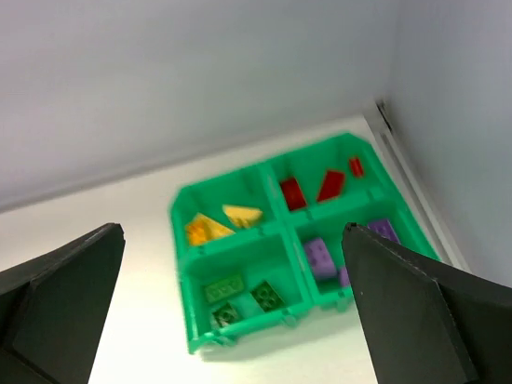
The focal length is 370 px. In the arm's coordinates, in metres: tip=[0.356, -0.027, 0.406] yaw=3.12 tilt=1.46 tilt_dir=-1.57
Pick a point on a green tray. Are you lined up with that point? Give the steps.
Green tray: pixel (265, 251)
Going straight down, the gripper lands at: (304, 367)
Error right in the picture ≈ -0.038 m
Error up in the picture ≈ 0.148 m
Picture right, in the arm's axes = (cos(yaw), sin(yaw)) = (cos(3.12), sin(3.12)) = (-1.000, 0.022)
Picture up, in the arm's axes = (-sin(yaw), cos(yaw)) = (-0.022, -1.000)
Move = error right * picture right + error up * picture up = -0.038 * (-1.000, 0.022) + 0.148 * (-0.022, -1.000) = (0.035, -0.149) m
Target = tip + move = (0.356, -0.027) + (0.035, -0.149) = (0.391, -0.176) m
Distance to move = sqrt(0.035^2 + (-0.149)^2) = 0.153 m
Lined up (within 0.02 m)? 0.153 >= 0.02, so no
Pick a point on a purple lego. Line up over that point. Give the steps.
Purple lego: pixel (323, 269)
Going straight down, the gripper lands at: (304, 367)
Error right in the picture ≈ 0.041 m
Error up in the picture ≈ 0.116 m
Picture right, in the arm's axes = (cos(yaw), sin(yaw)) = (cos(3.12), sin(3.12)) = (-1.000, 0.022)
Picture up, in the arm's axes = (-sin(yaw), cos(yaw)) = (-0.022, -1.000)
Move = error right * picture right + error up * picture up = 0.041 * (-1.000, 0.022) + 0.116 * (-0.022, -1.000) = (-0.044, -0.115) m
Target = tip + move = (0.356, -0.027) + (-0.044, -0.115) = (0.312, -0.142) m
Distance to move = sqrt((-0.044)^2 + (-0.115)^2) = 0.123 m
Lined up already (within 0.02 m)? 0.123 >= 0.02, so no
